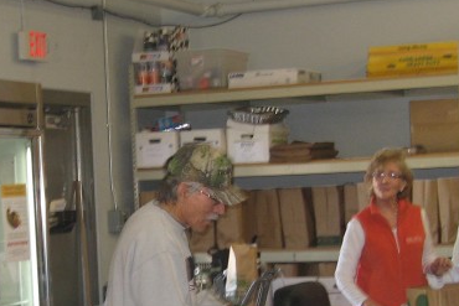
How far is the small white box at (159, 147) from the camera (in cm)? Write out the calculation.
Endpoints: (134, 148), (179, 148)
Actual size ≈ 30.1 cm
Size in the image = 179 - 134 = 45 px
Focal length ≈ 1230 px
Distance = focal length × actual size / size in the image = 1230 × 30.1 / 45 = 822.7 cm
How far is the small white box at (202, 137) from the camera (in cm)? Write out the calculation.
Endpoints: (179, 140), (226, 140)
Actual size ≈ 31.4 cm
Size in the image = 226 - 179 = 47 px
Distance = focal length × actual size / size in the image = 1230 × 31.4 / 47 = 821.7 cm
